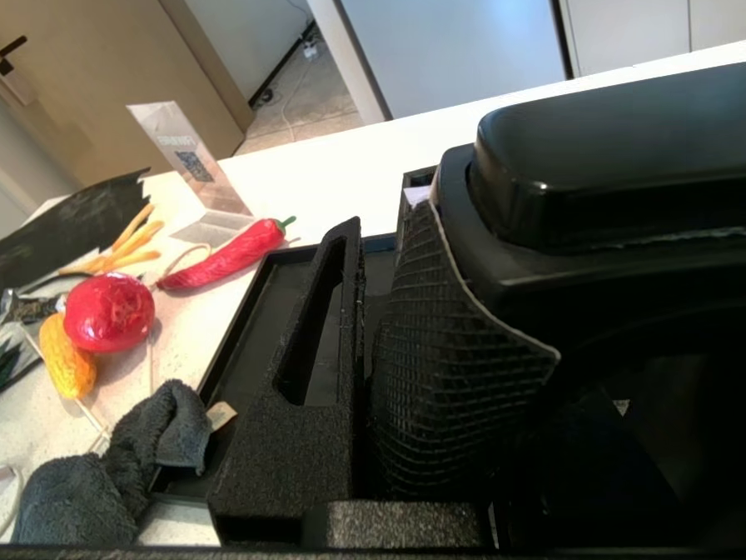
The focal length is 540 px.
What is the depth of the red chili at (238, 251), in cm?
57.5
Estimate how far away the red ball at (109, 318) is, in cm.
50.6
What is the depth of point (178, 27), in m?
2.748
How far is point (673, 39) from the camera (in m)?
1.585
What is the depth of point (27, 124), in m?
2.069
